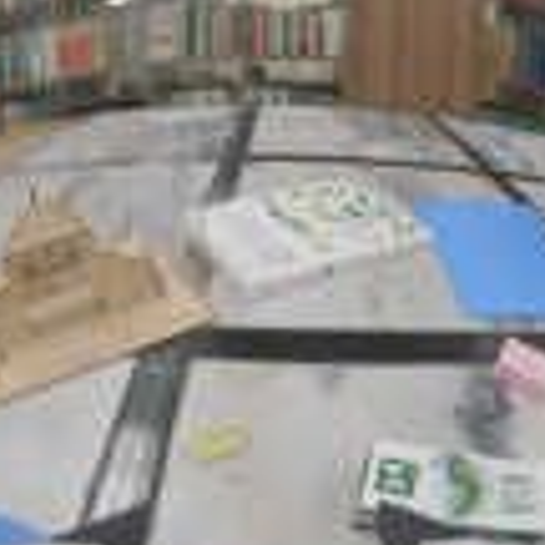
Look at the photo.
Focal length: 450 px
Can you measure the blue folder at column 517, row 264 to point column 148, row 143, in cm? ~48.0 cm
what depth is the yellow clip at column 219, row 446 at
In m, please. ~0.307 m
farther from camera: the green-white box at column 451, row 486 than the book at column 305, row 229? no
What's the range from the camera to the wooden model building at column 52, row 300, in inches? ~14.4 in
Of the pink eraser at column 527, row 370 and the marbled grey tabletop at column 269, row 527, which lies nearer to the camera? the marbled grey tabletop
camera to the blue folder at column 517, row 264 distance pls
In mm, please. ~533 mm
